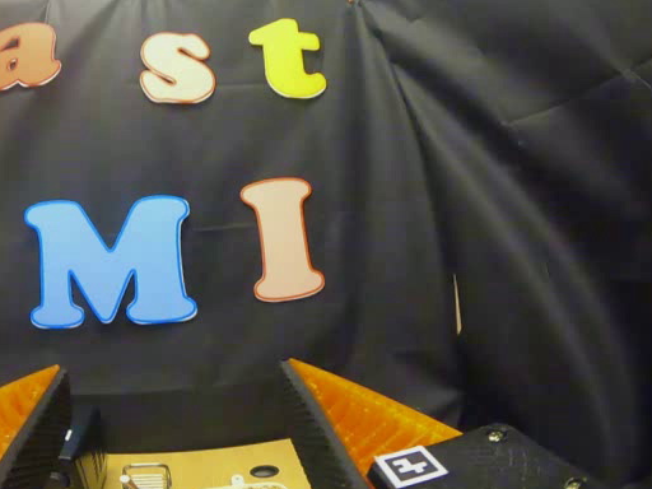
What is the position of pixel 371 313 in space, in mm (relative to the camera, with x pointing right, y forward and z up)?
(108, 907, -173)

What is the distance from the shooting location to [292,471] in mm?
658

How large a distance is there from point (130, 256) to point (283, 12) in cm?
85.0

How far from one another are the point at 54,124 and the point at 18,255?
332 millimetres

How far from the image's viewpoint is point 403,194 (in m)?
0.959

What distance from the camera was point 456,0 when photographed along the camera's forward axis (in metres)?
0.807

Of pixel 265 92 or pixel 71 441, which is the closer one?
pixel 71 441

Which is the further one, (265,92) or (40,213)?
(265,92)

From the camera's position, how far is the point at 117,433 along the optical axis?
2.200ft

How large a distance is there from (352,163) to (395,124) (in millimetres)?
172

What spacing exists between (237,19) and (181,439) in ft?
3.759

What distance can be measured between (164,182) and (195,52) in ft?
1.258

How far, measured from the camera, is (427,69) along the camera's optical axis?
936 mm

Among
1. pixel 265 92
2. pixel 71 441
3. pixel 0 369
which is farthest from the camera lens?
pixel 265 92

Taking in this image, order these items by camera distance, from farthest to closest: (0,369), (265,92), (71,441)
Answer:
(265,92), (0,369), (71,441)

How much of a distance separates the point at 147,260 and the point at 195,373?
27.6cm

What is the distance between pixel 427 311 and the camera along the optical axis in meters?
0.938

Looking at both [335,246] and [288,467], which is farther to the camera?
[335,246]

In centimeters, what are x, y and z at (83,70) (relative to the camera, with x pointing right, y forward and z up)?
(-51.8, 71.9, 44.8)

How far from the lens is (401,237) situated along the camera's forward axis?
946mm

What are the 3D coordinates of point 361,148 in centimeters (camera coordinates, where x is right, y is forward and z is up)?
(9.3, 96.4, 25.3)

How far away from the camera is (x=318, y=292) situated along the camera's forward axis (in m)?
0.873

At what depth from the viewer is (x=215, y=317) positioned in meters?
0.777
